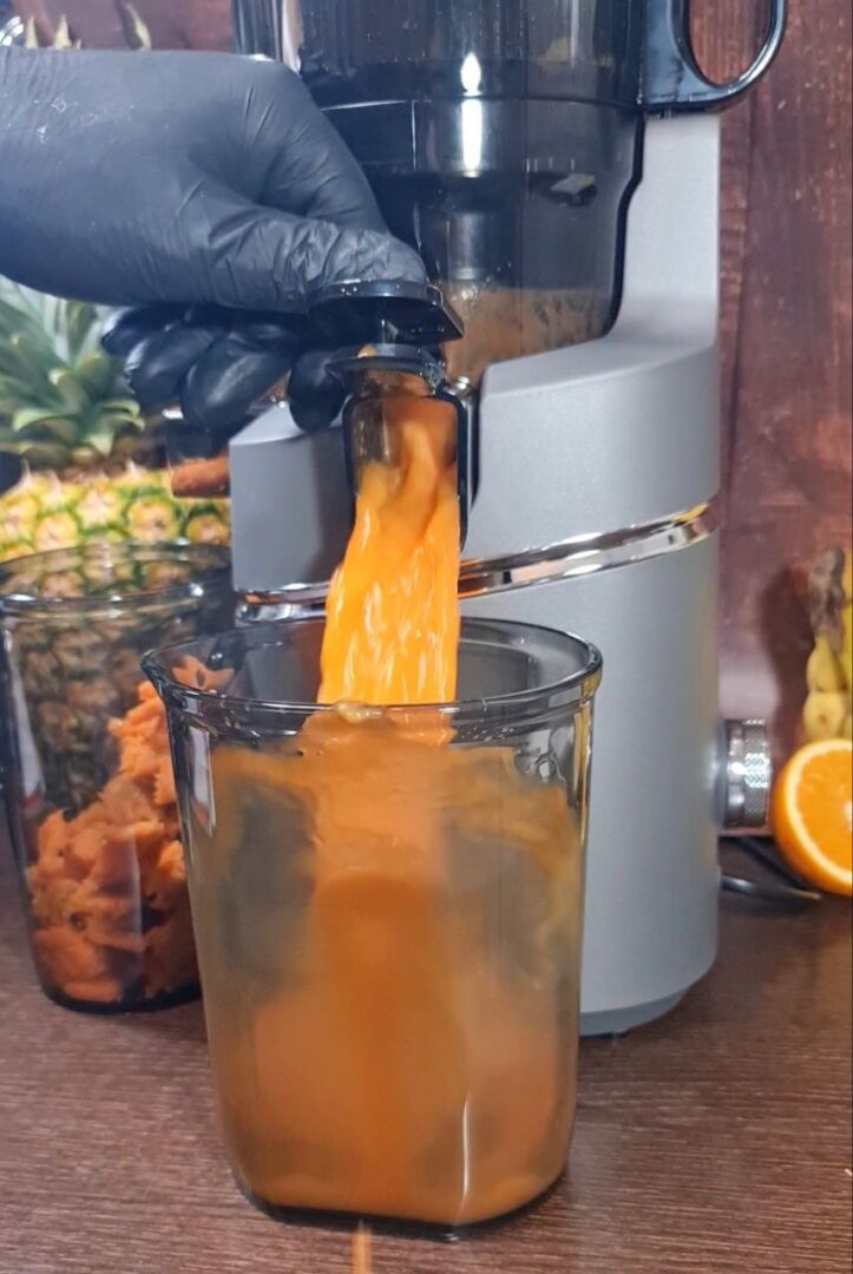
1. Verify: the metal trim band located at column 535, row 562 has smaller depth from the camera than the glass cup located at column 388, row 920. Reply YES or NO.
NO
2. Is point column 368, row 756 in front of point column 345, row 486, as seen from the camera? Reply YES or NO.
YES
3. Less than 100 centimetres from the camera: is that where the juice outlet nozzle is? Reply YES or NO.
YES
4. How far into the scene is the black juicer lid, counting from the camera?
58.0 centimetres
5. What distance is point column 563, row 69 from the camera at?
61.4 centimetres
